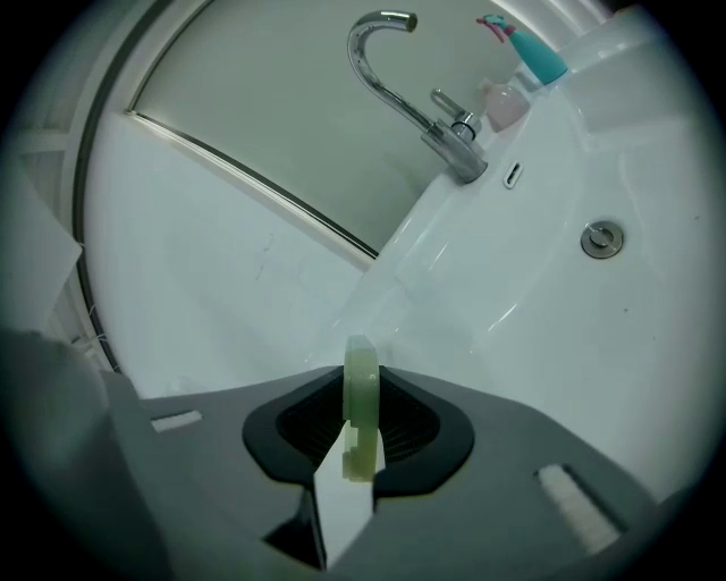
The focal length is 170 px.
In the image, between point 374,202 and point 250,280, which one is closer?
point 250,280

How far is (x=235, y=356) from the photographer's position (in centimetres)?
42.8

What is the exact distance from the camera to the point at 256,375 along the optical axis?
1.472 feet

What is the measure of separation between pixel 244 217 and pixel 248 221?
1.5 centimetres

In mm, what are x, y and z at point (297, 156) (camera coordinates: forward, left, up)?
(371, 184, 352)

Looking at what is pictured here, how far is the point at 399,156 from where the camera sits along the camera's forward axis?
374mm

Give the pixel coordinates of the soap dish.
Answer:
[361,396]

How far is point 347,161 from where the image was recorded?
381 mm

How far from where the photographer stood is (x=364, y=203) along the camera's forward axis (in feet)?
1.377

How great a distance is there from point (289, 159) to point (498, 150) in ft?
1.538

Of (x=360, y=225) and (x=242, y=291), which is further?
(x=360, y=225)

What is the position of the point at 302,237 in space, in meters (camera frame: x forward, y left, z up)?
(0.313, 0.125, 0.098)

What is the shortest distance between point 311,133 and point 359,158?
0.492 feet

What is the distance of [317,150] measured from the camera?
0.368 m

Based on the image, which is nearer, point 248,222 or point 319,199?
point 248,222

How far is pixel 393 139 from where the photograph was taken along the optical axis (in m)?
0.357

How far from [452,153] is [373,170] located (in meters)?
0.238

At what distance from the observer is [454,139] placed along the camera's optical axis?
191mm
